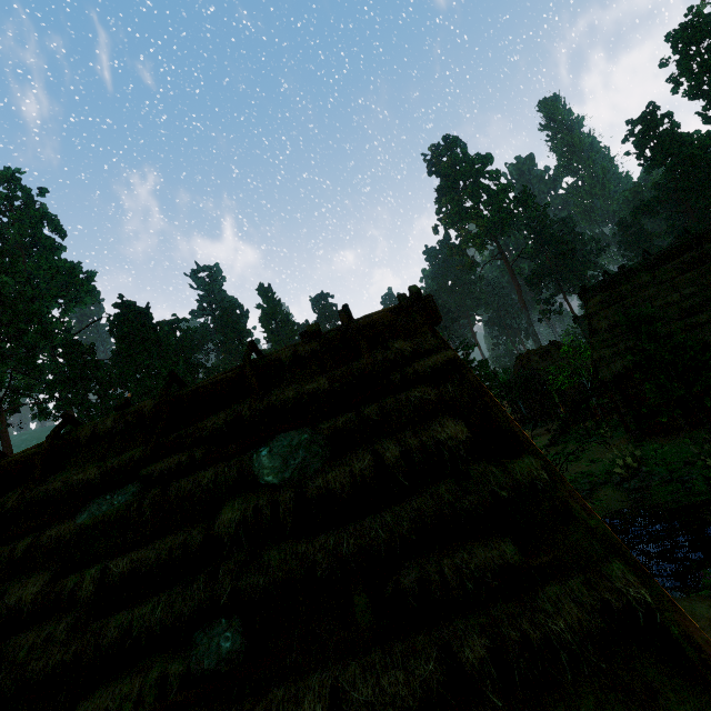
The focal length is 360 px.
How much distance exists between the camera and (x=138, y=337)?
46031 millimetres

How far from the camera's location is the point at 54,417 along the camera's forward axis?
38344mm

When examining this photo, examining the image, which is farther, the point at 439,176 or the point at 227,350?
the point at 439,176

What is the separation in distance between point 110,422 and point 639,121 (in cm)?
8633

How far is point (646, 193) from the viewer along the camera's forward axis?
7719 cm

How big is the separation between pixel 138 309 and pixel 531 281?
63463 mm

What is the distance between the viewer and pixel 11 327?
37781mm

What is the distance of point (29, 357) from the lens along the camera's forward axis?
38062mm

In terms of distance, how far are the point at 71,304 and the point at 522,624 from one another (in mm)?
70154

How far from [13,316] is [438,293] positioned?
66.7 metres

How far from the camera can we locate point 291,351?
6621 mm

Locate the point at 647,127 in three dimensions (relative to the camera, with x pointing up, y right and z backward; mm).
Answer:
(38772, 49526, -60375)

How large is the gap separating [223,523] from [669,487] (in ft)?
53.7

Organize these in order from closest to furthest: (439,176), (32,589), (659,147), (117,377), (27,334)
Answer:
(32,589)
(27,334)
(117,377)
(659,147)
(439,176)

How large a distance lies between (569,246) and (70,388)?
255ft

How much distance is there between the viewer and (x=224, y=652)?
3029 millimetres

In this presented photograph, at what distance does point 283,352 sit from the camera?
665cm

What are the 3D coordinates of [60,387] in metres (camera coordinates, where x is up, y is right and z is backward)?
(-3.41, -31.79, -38.31)

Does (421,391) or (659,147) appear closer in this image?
(421,391)

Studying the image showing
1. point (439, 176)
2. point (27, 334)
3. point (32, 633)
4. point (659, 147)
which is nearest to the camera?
point (32, 633)

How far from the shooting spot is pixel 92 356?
1604 inches

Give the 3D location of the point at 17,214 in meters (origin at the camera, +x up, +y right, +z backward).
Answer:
(21.94, -52.81, -55.50)

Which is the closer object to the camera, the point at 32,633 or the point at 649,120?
the point at 32,633
